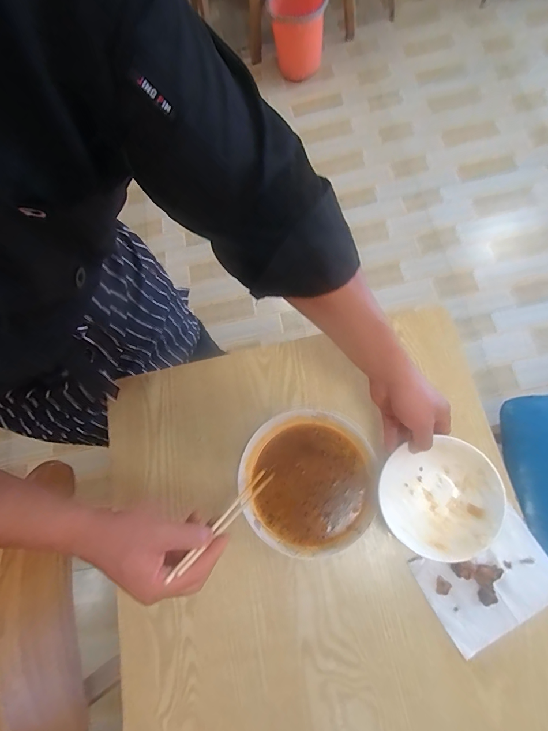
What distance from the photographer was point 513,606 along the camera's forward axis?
1.630 ft

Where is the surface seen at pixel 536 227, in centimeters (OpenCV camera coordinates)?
(99.1, -52.1, 142.6)

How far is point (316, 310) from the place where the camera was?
41.5 centimetres

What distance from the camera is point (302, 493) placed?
54.3 centimetres

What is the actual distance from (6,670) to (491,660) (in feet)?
2.223

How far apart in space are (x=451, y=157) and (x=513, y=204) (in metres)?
0.342

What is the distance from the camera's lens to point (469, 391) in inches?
23.21

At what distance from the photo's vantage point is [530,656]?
0.480 metres

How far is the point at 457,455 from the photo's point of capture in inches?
19.84

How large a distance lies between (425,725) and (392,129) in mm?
1943

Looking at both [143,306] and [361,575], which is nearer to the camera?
[361,575]

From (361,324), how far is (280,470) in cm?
26.0

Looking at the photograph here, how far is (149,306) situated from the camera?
0.702 m

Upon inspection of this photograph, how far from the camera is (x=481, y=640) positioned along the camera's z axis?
19.22 inches

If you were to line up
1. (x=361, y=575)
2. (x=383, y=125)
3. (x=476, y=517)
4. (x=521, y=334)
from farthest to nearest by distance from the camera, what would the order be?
(x=383, y=125) > (x=521, y=334) > (x=361, y=575) > (x=476, y=517)

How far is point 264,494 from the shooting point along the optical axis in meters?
0.544

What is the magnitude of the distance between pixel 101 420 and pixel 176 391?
0.184 metres

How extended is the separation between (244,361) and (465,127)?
1.624 metres

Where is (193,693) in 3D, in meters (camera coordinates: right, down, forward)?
(-0.107, 0.437, 0.503)

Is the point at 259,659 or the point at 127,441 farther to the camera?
the point at 127,441

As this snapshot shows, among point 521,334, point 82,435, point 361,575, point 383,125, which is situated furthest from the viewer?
point 383,125

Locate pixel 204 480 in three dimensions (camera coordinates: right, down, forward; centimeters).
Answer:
(-10.8, 17.9, 58.7)

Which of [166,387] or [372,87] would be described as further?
[372,87]
